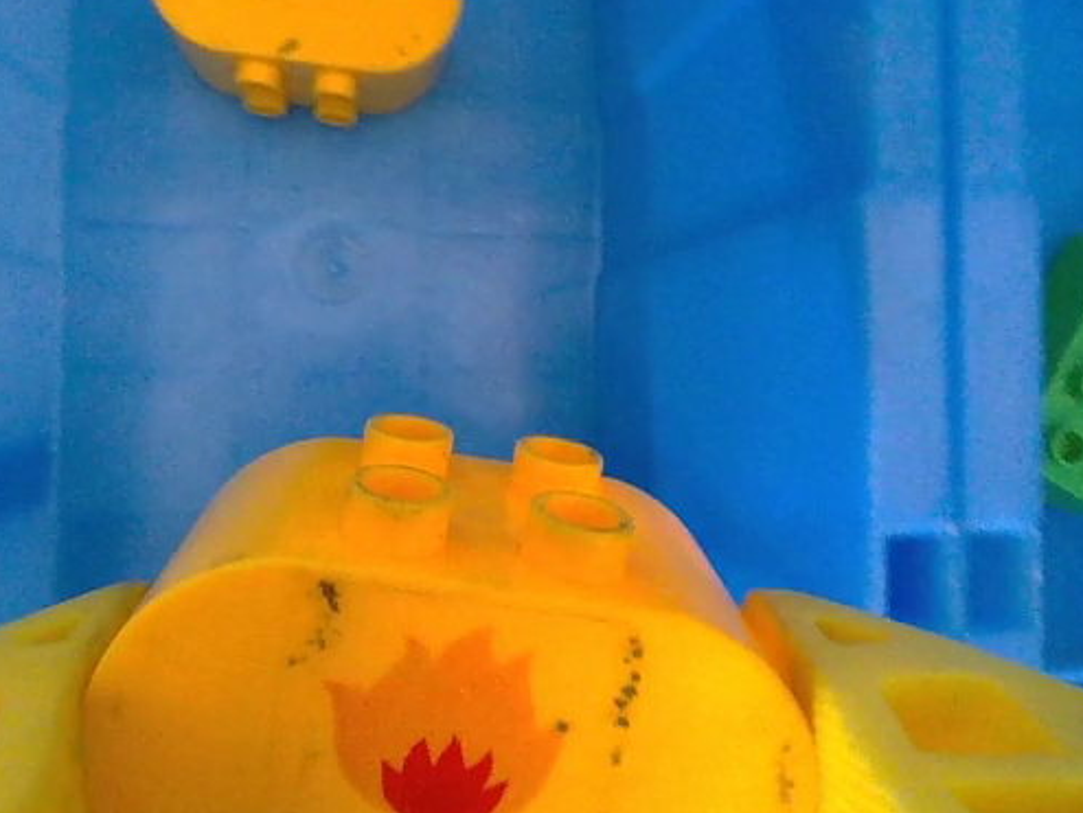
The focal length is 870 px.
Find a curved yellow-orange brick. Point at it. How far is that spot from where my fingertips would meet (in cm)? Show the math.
Where the fingertips would meet: pixel (458, 643), depth ≈ 9.4 cm
Curved yellow-orange brick: pixel (305, 23), depth ≈ 17.2 cm
Forward = object depth - fingertip depth = 17.2 - 9.4 = 7.8 cm
Right of the fingertips ≈ -2.9 cm
Down from the fingertips ≈ -9.5 cm
Distance = sqrt(forward^2 + right^2 + down^2) = sqrt(7.8^2 + (-2.9)^2 + (-9.5)^2) = 12.6 cm
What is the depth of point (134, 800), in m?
0.07
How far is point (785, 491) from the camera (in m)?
0.12
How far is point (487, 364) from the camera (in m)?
0.20
